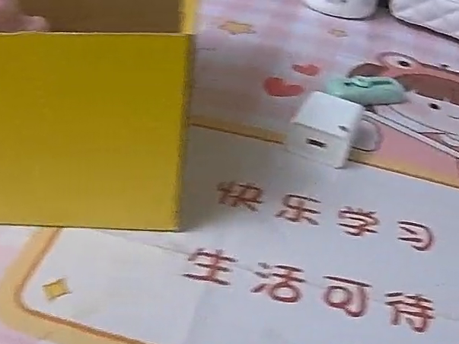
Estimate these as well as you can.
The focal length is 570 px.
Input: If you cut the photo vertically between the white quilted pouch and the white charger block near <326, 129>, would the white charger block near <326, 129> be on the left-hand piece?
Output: yes
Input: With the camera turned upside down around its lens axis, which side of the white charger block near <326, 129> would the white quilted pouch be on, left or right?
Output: left
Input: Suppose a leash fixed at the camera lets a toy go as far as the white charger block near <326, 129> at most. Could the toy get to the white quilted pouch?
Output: no
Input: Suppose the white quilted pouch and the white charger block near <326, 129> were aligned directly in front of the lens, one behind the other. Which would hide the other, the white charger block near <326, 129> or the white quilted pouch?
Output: the white charger block
